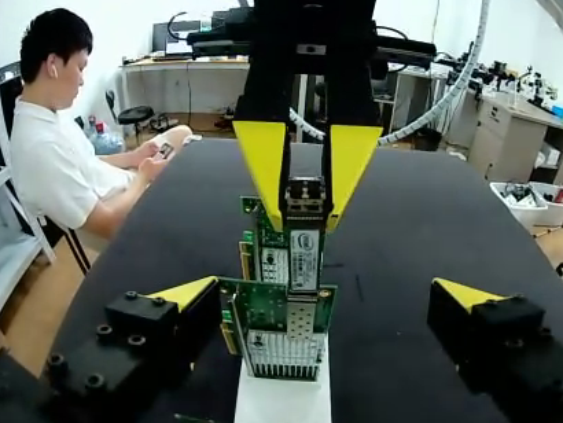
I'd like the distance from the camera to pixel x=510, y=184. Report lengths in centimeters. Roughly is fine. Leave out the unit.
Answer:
154
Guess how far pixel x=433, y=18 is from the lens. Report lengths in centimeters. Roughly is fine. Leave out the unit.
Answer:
220
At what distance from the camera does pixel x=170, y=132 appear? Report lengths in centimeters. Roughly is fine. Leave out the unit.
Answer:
119
